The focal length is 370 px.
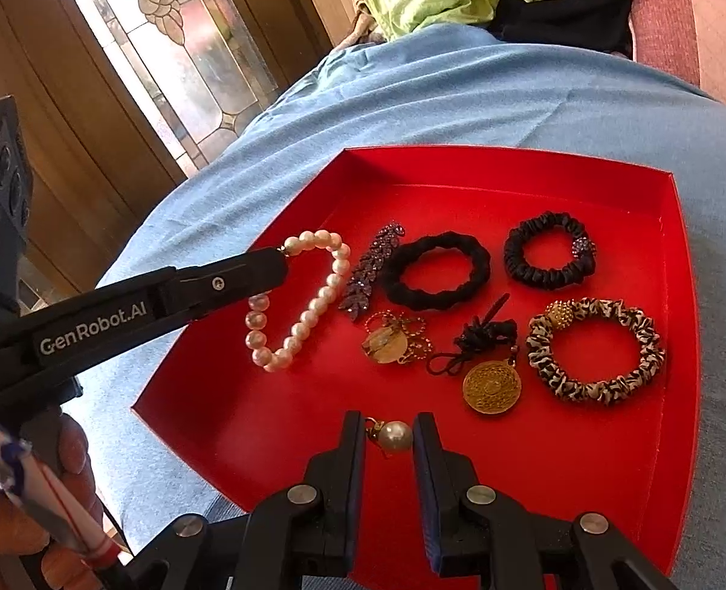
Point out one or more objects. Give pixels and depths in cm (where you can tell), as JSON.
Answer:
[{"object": "pearl earring", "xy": [395, 436], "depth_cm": 11.2}, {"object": "gold medallion", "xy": [491, 387], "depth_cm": 14.4}, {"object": "pearl bracelet", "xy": [301, 327]}, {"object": "purple hair clip", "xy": [370, 272], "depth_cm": 20.8}, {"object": "stained-glass door", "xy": [162, 12]}, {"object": "red tray", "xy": [676, 333], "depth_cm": 11.7}]

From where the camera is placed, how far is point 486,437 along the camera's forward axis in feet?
0.438

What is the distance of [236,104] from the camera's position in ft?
2.863

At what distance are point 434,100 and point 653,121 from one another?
233 millimetres

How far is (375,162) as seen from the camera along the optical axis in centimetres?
27.3

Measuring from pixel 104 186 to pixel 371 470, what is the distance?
0.874m

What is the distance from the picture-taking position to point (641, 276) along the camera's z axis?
0.154 metres

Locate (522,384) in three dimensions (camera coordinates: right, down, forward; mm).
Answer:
(67, 37, 142)

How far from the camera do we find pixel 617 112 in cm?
27.4

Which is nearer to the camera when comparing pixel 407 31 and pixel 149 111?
pixel 407 31

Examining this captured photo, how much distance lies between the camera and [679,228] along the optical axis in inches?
5.20

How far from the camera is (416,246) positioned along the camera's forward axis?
8.25 inches

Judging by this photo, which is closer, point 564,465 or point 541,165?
point 564,465

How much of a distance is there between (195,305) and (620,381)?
15.9 cm

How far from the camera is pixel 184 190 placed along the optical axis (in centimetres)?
42.6

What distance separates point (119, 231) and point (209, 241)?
23.98 inches

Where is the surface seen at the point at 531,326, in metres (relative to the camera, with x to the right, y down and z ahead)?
(0.074, 0.013, 0.151)

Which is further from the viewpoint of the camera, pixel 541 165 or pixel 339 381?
pixel 541 165
